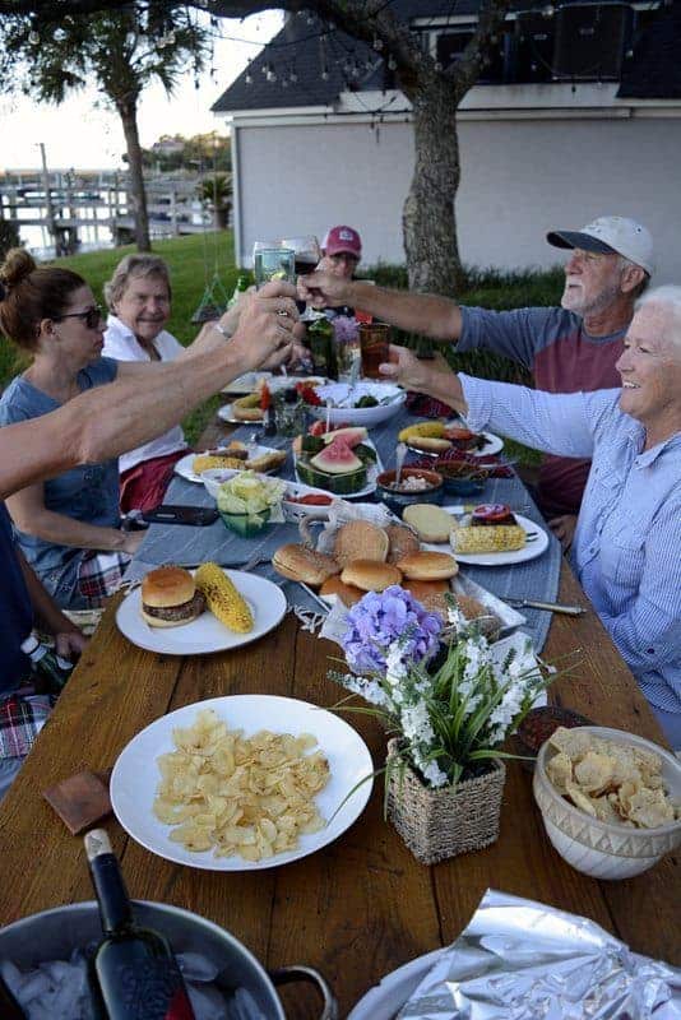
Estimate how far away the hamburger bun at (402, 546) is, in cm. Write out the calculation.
Edges: (395, 524), (395, 563)
Actual size ~ 12.0 cm
Size in the image = 563 - 524 = 39 px
Focal length ~ 780 px
Distance from the camera = focal length * actual size / size in the image = 780 * 12.0 / 39 = 240.0 cm
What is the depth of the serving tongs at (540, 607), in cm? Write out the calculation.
Edges: (501, 599), (586, 611)
Actual size ~ 23.5 cm
Size in the image = sqrt((586 - 501)**2 + (611 - 599)**2) = 86 px
Distance from the camera = focal length * actual size / size in the image = 780 * 23.5 / 86 = 213.1 cm
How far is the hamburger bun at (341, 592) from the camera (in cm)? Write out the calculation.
Edges: (325, 581), (355, 603)
Actual size ~ 10.5 cm
Size in the image = sqrt((355 - 325)**2 + (603 - 581)**2) = 37 px
Distance from the camera = focal length * actual size / size in the image = 780 * 10.5 / 37 = 221.4 cm
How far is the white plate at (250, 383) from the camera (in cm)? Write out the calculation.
Edges: (227, 395), (269, 371)
Actual size ~ 28.4 cm
Size in the image = sqrt((269 - 227)**2 + (395 - 371)**2) = 48 px
Distance from the camera = focal length * actual size / size in the image = 780 * 28.4 / 48 = 461.5 cm
